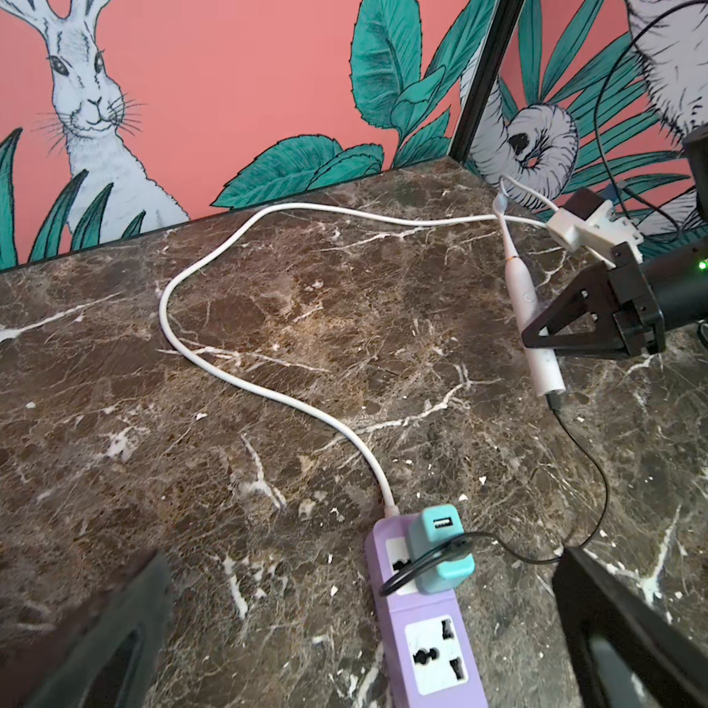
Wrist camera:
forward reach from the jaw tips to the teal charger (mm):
113
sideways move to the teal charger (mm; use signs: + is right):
+48
